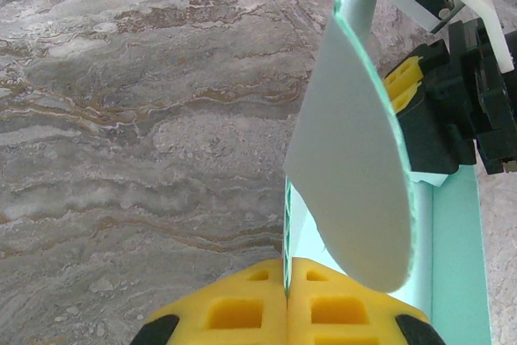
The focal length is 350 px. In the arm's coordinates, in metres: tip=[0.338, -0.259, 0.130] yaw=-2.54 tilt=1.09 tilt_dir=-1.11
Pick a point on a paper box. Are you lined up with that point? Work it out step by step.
Paper box: at (452, 274)
Spot straight below the gripper: (230, 338)
Gap right in the picture ≈ 0.135 m
Gap up in the picture ≈ 0.038 m
Picture right, in the arm's axes = (cos(yaw), sin(yaw)) = (cos(-2.54), sin(-2.54)) = (-0.824, -0.566)
Picture up, in the arm's axes = (-sin(yaw), cos(yaw)) = (0.566, -0.824)
Move = gap right * picture right + gap up * picture up = 0.135 * (-0.824, -0.566) + 0.038 * (0.566, -0.824) = (-0.090, -0.108) m
Target = tip + move = (0.338, -0.259) + (-0.090, -0.108) = (0.248, -0.367) m
Length of the move = sqrt((-0.090)^2 + (-0.108)^2) = 0.141 m
Lined up (within 0.02 m)? 0.141 >= 0.02, so no
